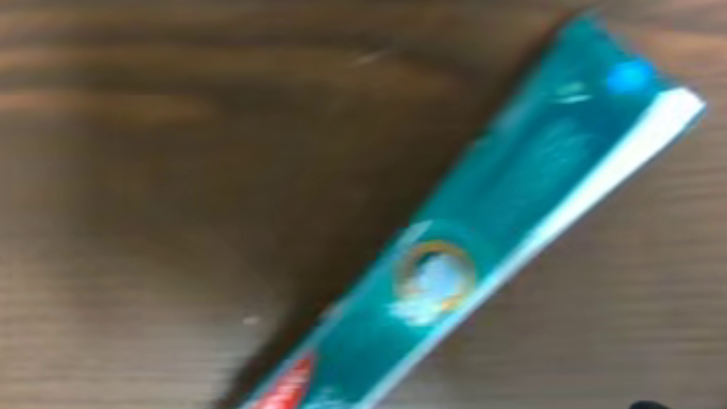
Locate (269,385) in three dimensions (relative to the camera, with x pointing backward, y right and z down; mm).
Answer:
(-149, -21, 41)

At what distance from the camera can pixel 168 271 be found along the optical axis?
0.540ft

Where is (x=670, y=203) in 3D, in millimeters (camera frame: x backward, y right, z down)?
(-165, 71, 0)

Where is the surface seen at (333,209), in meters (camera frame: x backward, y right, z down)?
(-0.165, -0.008, 0.001)

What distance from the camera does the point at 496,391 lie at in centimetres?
16.5

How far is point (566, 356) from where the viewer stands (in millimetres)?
165

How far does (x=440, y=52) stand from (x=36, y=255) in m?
0.114

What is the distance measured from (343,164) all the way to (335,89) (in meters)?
0.018

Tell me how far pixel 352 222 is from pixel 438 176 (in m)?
0.023

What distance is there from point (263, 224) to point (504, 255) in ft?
0.188

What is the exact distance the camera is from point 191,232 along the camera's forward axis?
0.165 meters

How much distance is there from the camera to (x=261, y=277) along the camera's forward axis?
16.5cm

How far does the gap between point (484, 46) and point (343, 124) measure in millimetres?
38

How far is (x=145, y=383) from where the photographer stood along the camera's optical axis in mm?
164

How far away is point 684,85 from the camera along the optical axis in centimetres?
16.5

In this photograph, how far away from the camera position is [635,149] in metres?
0.154

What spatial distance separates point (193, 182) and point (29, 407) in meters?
0.073

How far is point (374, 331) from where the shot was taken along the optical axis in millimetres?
146
